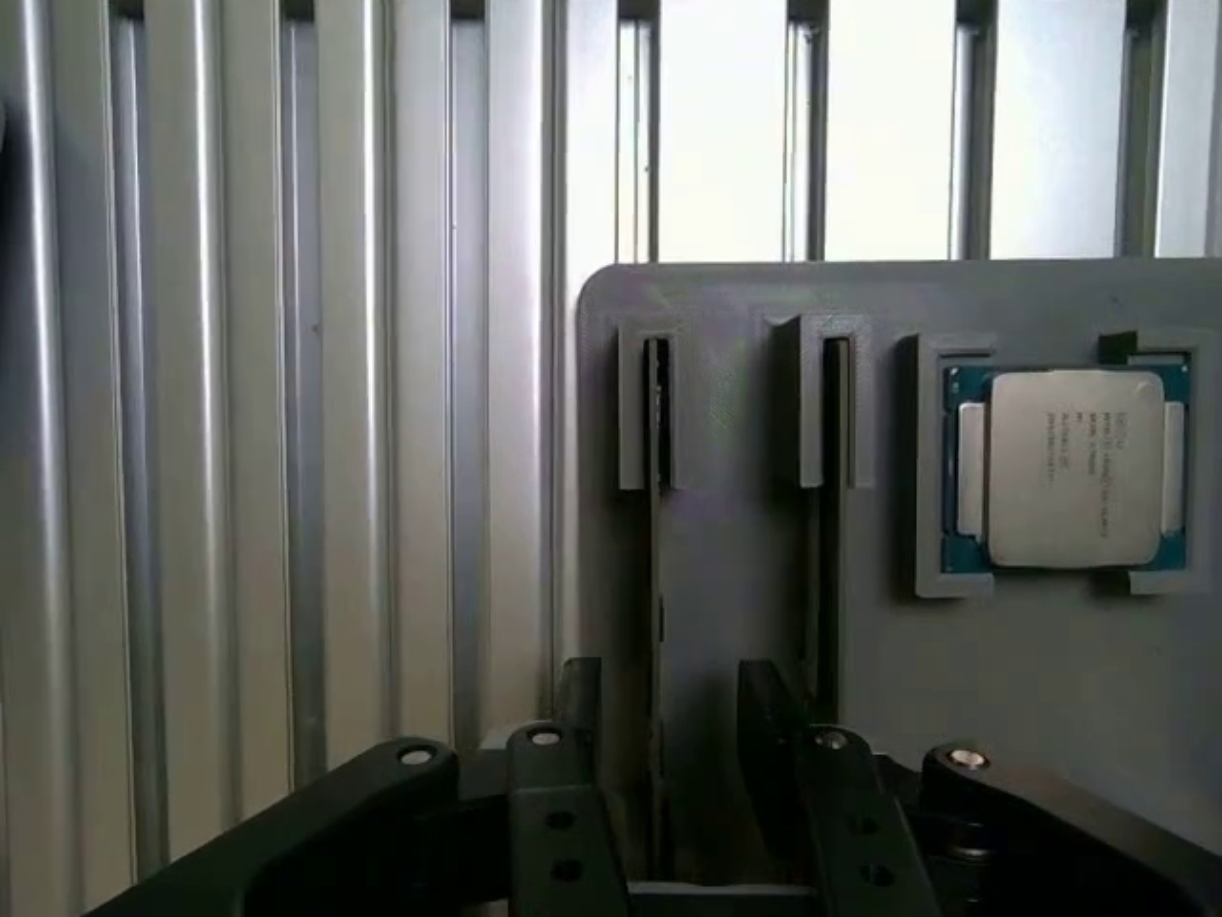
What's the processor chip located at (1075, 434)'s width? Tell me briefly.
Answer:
The processor chip located at (1075, 434): about 3.8cm.
